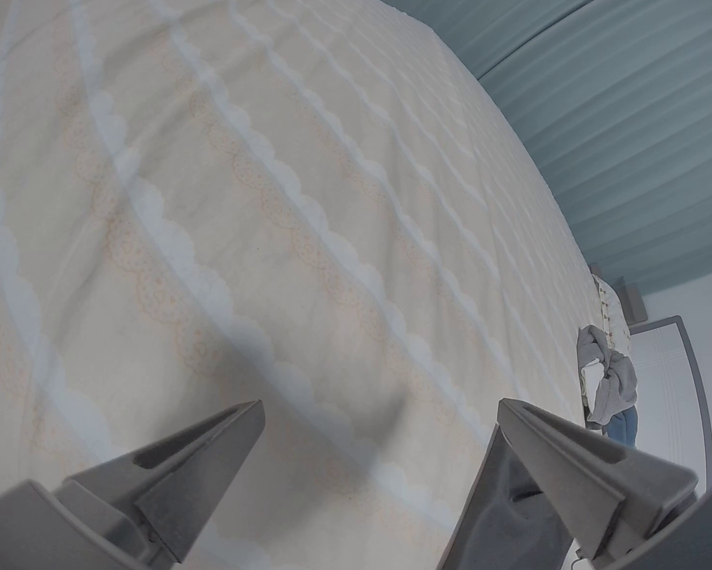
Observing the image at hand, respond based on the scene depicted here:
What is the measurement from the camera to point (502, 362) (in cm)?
22.1

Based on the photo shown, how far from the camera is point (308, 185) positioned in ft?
0.512

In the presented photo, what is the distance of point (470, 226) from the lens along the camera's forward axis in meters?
0.261

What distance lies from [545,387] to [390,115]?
39.3 centimetres

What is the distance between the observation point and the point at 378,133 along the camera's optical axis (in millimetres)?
217

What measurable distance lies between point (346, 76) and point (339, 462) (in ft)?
1.080

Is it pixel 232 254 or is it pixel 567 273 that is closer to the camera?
pixel 232 254

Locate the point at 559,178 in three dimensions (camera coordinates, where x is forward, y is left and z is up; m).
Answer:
(1.069, -1.114, 0.595)

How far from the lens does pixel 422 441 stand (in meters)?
0.144

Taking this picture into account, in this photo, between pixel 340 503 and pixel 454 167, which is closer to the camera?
pixel 340 503

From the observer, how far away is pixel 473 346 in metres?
0.202

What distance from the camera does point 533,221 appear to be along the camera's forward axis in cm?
46.8

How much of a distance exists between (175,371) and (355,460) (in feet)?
0.314

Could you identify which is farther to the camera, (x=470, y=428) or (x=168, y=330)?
(x=470, y=428)

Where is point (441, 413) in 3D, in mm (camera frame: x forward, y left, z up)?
(160, -59, -91)

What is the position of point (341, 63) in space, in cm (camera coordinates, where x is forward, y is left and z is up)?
(22.8, 2.1, 24.8)

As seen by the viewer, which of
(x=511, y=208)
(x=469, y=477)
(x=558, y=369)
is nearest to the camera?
(x=469, y=477)

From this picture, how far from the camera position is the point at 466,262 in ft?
0.765

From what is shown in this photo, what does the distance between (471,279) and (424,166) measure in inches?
5.04

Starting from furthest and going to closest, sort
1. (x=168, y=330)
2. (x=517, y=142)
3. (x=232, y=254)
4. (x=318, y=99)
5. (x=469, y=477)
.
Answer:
(x=517, y=142)
(x=318, y=99)
(x=469, y=477)
(x=232, y=254)
(x=168, y=330)

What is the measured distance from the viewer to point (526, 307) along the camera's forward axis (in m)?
0.296

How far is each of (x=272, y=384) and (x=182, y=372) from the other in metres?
0.039

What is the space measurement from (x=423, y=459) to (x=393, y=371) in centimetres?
6.3
